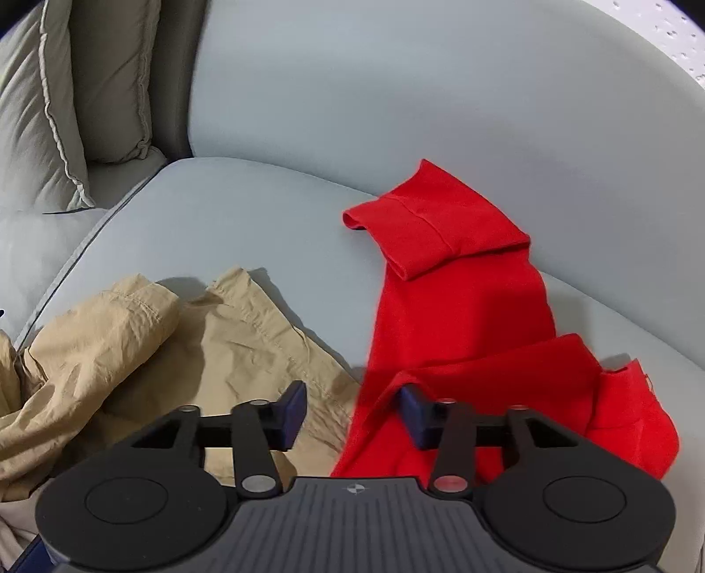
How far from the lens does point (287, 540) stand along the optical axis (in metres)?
0.041

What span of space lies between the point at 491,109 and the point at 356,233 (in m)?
0.162

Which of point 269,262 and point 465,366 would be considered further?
point 269,262

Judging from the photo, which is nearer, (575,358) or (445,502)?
(445,502)

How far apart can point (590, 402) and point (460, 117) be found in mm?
249

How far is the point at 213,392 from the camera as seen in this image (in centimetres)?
18.2

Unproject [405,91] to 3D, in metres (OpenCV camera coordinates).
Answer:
(0.041, -0.190, 0.240)

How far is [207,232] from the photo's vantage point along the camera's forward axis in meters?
0.264

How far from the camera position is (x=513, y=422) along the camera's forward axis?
0.078 meters

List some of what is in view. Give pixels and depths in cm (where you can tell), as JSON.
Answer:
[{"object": "backrest", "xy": [396, 96], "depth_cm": 24.6}, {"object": "grey sofa seat", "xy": [246, 221], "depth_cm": 27.3}, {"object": "red shirt", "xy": [463, 308], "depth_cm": 22.8}, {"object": "tan garment", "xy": [154, 352]}]

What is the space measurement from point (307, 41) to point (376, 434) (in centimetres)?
34.0

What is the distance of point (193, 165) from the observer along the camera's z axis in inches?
12.46

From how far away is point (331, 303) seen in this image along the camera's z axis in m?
0.238

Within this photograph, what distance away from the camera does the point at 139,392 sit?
0.587 feet

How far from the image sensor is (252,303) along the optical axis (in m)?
0.212

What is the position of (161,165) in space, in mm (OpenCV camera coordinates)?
(-261, -189, 349)

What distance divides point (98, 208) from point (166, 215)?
0.131 meters

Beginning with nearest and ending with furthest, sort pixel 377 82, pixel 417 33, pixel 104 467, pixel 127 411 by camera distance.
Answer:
1. pixel 104 467
2. pixel 127 411
3. pixel 417 33
4. pixel 377 82
